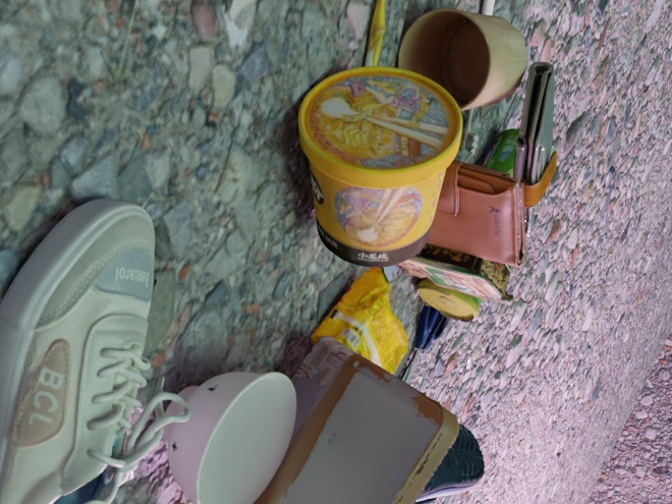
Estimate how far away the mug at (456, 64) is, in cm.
82.0
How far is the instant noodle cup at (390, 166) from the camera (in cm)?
71.4
